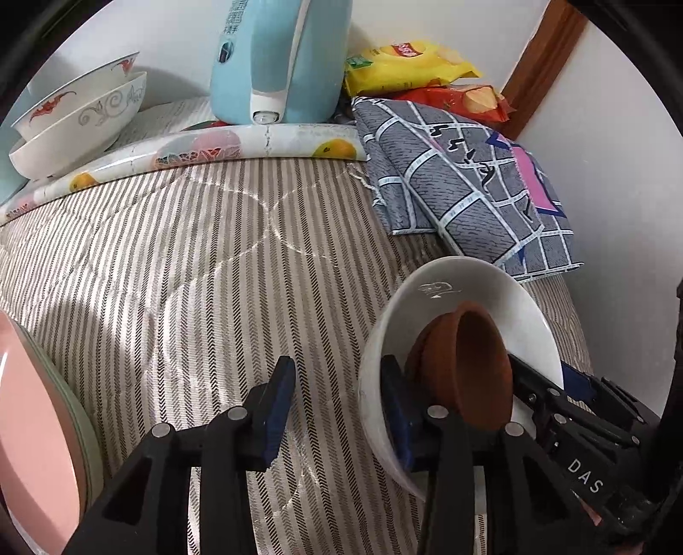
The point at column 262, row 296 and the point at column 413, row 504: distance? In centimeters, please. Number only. 15.3
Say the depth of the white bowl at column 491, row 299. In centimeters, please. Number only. 13.1
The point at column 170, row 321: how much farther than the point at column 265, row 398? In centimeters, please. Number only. 4.3
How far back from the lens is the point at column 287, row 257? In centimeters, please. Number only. 16.5
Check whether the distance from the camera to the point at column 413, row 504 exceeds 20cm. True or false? False
